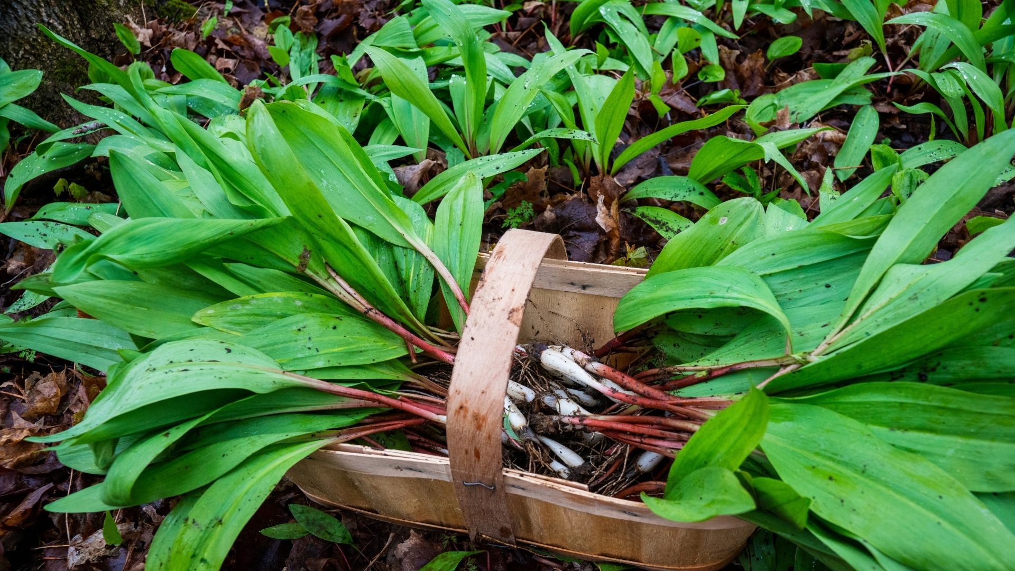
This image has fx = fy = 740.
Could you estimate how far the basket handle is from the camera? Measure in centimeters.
44.2 centimeters
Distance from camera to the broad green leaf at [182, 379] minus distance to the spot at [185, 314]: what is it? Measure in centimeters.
-9.6 centimeters
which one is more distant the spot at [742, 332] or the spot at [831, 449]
the spot at [742, 332]
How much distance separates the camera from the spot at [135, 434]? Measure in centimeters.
46.4 centimeters
